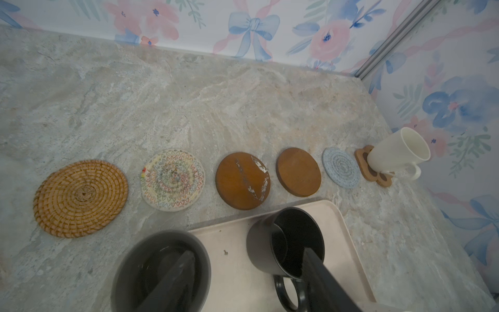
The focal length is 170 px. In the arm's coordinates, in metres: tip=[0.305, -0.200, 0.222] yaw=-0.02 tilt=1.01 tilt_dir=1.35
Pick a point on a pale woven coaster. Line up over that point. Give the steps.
Pale woven coaster: at (173, 179)
Spot straight below the gripper: (203, 265)
Offset right in the image ≈ -0.064 m
Offset up in the image ≈ 0.121 m
Image right, in the arm's axes = (cos(yaw), sin(yaw)) = (cos(-0.02), sin(-0.02)) = (1.000, -0.020)
Image up, in the arm's axes = (-sin(yaw), cos(yaw)) = (0.020, 1.000)
Move = offset right × image right + offset up × image up = -0.064 × (1.000, -0.020) + 0.121 × (0.020, 1.000) = (-0.062, 0.122) m
Target = tip + move = (0.305, -0.200) + (-0.062, 0.122) = (0.243, -0.078) m
Length of the move = √((-0.062)² + 0.122²) = 0.137 m
Lined up already (within 0.02 m)? 0.137 ≥ 0.02, so no
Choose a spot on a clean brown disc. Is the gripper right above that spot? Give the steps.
Clean brown disc: at (298, 171)
Spot straight below the gripper: (203, 265)
Offset right in the image ≈ 0.188 m
Offset up in the image ≈ 0.167 m
Image right, in the arm's axes = (cos(yaw), sin(yaw)) = (cos(-0.02), sin(-0.02)) = (1.000, -0.020)
Image up, in the arm's axes = (-sin(yaw), cos(yaw)) = (0.020, 1.000)
Move = offset right × image right + offset up × image up = 0.188 × (1.000, -0.020) + 0.167 × (0.020, 1.000) = (0.191, 0.163) m
Target = tip + move = (0.305, -0.200) + (0.191, 0.163) = (0.496, -0.037) m
Length of the move = √(0.191² + 0.163²) = 0.251 m
Lined up (within 0.02 m)? 0.251 ≥ 0.02, so no
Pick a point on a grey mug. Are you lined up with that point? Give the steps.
Grey mug: at (129, 267)
Spot straight below the gripper: (203, 265)
Offset right in the image ≈ -0.076 m
Offset up in the image ≈ -0.002 m
Image right, in the arm's axes = (cos(yaw), sin(yaw)) = (cos(-0.02), sin(-0.02)) = (1.000, -0.020)
Image up, in the arm's axes = (-sin(yaw), cos(yaw)) = (0.020, 1.000)
Move = offset right × image right + offset up × image up = -0.076 × (1.000, -0.020) + (-0.002) × (0.020, 1.000) = (-0.076, 0.000) m
Target = tip + move = (0.305, -0.200) + (-0.076, 0.000) = (0.229, -0.200) m
Length of the move = √((-0.076)² + 0.000²) = 0.076 m
Lined up (within 0.02 m)? 0.076 ≥ 0.02, so no
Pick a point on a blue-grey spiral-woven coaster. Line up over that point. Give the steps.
Blue-grey spiral-woven coaster: at (340, 167)
Spot straight below the gripper: (203, 265)
Offset right in the image ≈ 0.318 m
Offset up in the image ≈ 0.198 m
Image right, in the arm's axes = (cos(yaw), sin(yaw)) = (cos(-0.02), sin(-0.02)) = (1.000, -0.020)
Image up, in the arm's axes = (-sin(yaw), cos(yaw)) = (0.020, 1.000)
Move = offset right × image right + offset up × image up = 0.318 × (1.000, -0.020) + 0.198 × (0.020, 1.000) = (0.322, 0.192) m
Target = tip + move = (0.305, -0.200) + (0.322, 0.192) = (0.627, -0.008) m
Length of the move = √(0.322² + 0.192²) = 0.375 m
Lined up already (within 0.02 m)? 0.375 ≥ 0.02, so no
